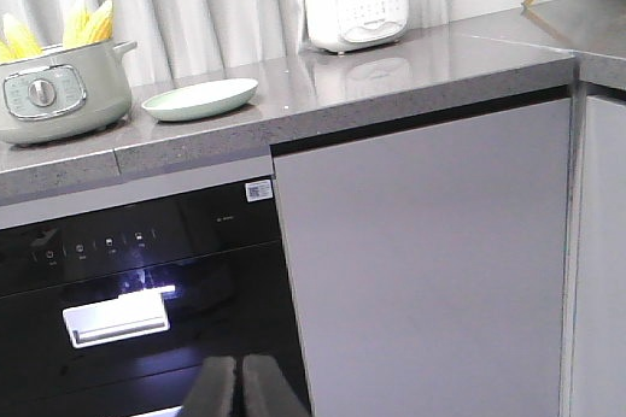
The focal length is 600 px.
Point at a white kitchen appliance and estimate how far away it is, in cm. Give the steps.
Location: (351, 13)
Edge pixels: (306, 16), (408, 16)
Apparent size = 408 - 306 = 102 px
Actual size ≈ 22.2 cm
Depth = focal length · actual size / apparent size = 600 · 22.2 / 102 = 130.6 cm
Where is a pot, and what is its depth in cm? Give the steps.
Location: (59, 94)
Edge pixels: (43, 54), (64, 137)
Apparent size = √((64 - 43)² + (137 - 54)²) = 86 px
Actual size ≈ 12.8 cm
Depth = focal length · actual size / apparent size = 600 · 12.8 / 86 = 89.3 cm
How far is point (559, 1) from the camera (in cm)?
140.8
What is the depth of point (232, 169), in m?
0.923
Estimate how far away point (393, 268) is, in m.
1.012
